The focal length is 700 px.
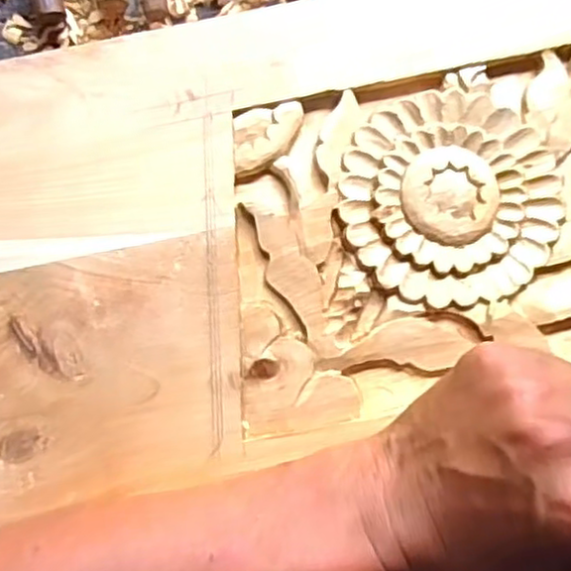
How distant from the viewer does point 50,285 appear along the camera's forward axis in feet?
1.099

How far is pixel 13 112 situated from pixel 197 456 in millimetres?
193

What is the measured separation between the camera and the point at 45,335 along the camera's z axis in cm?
33.3

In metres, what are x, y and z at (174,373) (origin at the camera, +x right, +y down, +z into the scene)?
(-0.054, 0.042, 0.337)

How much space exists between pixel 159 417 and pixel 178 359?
2.9cm

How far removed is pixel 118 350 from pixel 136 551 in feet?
0.306

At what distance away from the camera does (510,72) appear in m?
0.367

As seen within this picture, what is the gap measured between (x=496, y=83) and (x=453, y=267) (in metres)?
0.097

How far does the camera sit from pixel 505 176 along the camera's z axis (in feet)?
1.172

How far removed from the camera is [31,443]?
329 millimetres

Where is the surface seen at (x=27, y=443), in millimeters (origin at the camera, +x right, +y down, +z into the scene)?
(-125, 76, 329)

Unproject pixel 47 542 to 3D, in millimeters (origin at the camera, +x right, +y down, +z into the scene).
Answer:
(-99, 106, 283)

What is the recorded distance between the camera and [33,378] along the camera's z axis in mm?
331

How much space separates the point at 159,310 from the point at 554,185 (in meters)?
0.203

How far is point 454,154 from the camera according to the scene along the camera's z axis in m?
0.355

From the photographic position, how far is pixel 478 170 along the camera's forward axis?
1.167ft

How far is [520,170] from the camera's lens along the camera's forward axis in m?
0.357
